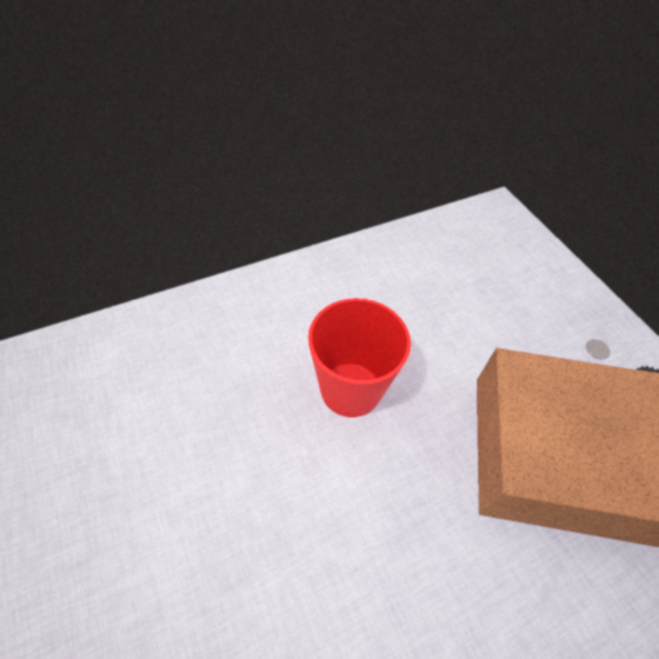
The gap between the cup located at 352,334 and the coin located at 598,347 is 21.5 centimeters.
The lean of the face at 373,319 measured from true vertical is 8 deg.
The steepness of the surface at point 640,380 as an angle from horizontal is 0 deg.
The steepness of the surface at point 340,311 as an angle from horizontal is 81 deg.
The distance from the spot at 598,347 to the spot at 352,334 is 26.0 centimeters.
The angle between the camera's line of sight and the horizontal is 55 deg.
